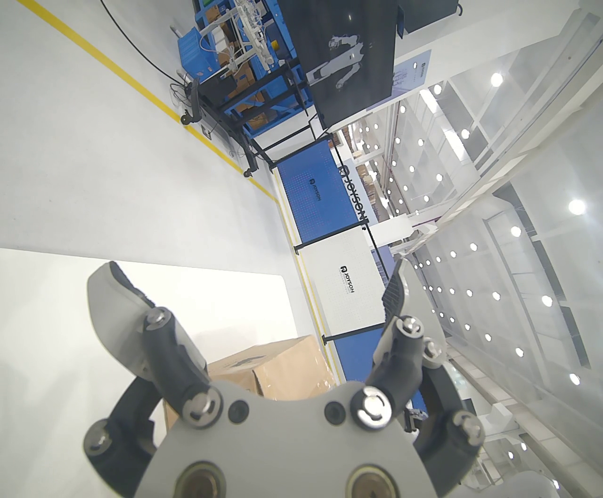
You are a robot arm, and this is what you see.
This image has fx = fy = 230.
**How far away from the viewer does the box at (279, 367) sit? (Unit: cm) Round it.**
Approximately 34 cm

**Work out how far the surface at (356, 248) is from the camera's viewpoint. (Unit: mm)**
Approximately 2995 mm

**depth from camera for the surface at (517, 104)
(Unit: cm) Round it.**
Approximately 336 cm

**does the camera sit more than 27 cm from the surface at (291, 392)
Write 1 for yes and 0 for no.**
1

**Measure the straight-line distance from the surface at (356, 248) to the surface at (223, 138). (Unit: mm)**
Approximately 2086 mm

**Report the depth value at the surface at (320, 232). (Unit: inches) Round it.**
Approximately 127 in

